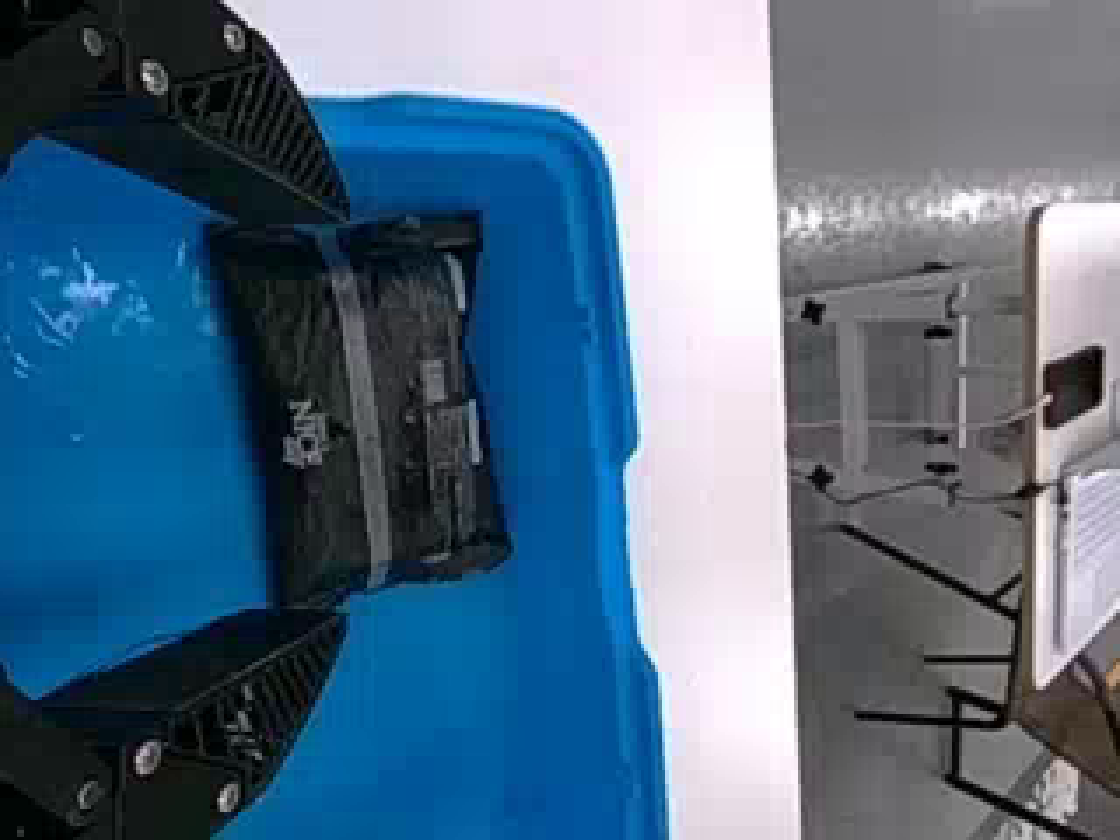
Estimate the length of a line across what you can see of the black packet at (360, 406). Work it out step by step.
Physical span ≈ 7.3 cm
Edges: (253, 417), (473, 396)
Span in the image = √((473 − 253)² + (417 − 396)²) = 221 px
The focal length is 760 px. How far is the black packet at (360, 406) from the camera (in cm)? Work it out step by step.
Distance from the camera = focal length × physical span / span in the image = 760 × 7.3 / 221 = 25.1 cm
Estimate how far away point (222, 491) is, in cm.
25.1
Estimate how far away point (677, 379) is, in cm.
39.0
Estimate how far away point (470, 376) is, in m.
0.278
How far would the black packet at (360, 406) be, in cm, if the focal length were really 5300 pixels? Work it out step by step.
Distance from the camera = focal length × physical span / span in the image = 5300 × 7.3 / 221 = 175.1 cm
